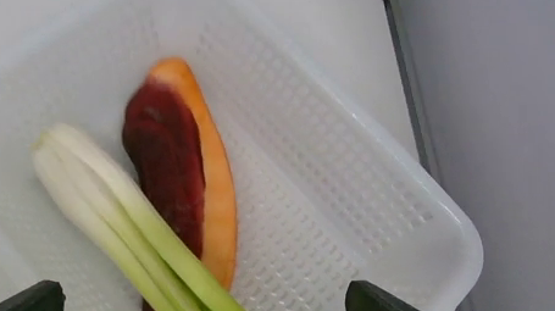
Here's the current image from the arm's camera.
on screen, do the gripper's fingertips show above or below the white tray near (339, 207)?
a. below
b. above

a

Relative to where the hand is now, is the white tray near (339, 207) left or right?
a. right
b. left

a

